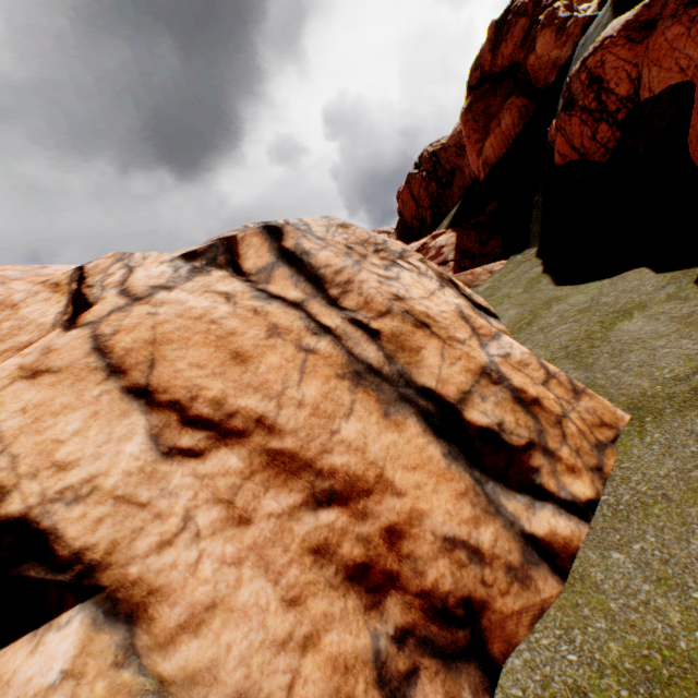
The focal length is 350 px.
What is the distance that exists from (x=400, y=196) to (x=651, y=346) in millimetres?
55176

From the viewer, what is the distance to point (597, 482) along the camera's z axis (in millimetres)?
5465

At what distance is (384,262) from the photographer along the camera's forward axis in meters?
7.52

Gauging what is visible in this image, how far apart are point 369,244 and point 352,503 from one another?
7.17m

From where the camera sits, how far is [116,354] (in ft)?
14.9

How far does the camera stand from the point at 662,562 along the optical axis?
422 centimetres

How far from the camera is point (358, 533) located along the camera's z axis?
167 inches

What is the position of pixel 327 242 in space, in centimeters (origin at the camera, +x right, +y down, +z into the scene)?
(-44, -219, 719)

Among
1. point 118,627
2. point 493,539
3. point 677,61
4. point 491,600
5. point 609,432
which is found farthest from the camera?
point 677,61

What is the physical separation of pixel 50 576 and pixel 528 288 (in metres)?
16.1

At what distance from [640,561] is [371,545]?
3379 mm

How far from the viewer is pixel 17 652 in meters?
2.83

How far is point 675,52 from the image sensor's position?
464 inches

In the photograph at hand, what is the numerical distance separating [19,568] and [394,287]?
20.5ft

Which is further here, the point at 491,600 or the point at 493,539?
the point at 493,539

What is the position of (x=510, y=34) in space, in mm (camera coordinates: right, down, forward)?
(11986, -23286, 25828)

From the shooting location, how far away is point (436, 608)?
4.04m

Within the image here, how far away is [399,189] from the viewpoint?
59031 millimetres

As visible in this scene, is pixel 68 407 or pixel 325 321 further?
pixel 325 321

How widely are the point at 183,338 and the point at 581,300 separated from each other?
11628 millimetres

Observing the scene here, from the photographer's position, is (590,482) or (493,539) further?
(590,482)

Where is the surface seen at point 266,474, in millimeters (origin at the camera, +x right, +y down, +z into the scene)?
(-1017, 1557, 4312)

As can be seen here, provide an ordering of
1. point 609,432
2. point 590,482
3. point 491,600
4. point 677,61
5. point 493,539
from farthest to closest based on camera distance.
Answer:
point 677,61 → point 609,432 → point 590,482 → point 493,539 → point 491,600
